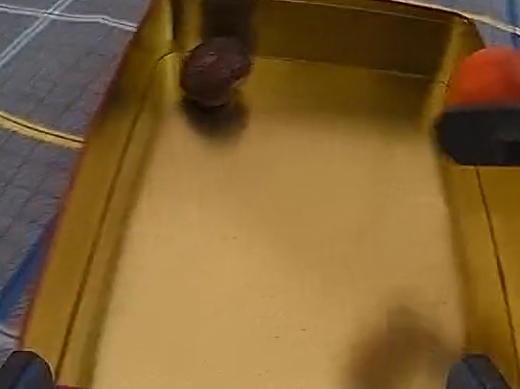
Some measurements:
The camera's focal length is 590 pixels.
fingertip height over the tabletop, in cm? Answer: around 7.9 cm
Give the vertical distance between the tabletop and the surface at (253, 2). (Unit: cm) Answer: around 4.0 cm
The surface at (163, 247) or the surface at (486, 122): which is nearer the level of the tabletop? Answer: the surface at (163, 247)
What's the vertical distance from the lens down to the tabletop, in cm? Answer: around 19.9 cm
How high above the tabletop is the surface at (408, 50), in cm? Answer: around 2.1 cm
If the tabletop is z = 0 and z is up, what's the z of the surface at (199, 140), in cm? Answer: around 0.0 cm
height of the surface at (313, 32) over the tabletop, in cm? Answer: around 2.4 cm
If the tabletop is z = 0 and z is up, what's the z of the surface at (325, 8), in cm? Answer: around 4.1 cm
